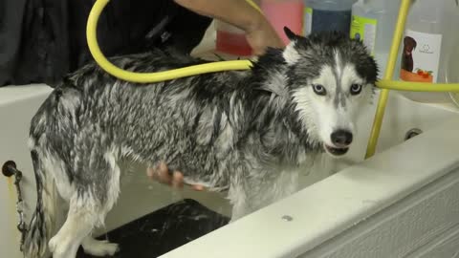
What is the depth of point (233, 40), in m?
2.683
